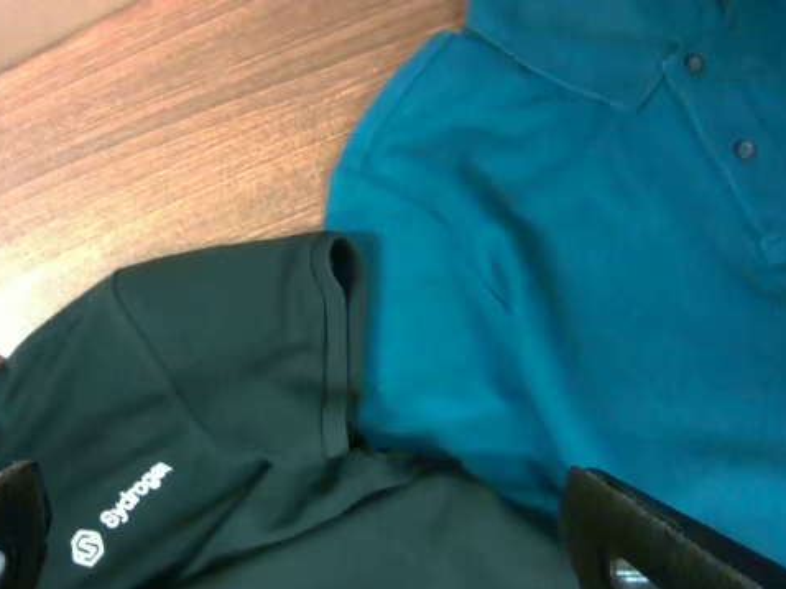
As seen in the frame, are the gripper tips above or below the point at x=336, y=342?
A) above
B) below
B) below
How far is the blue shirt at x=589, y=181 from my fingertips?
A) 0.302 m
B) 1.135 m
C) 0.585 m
A) 0.302 m
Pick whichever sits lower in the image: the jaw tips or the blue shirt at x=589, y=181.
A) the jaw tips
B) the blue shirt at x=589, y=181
A) the jaw tips
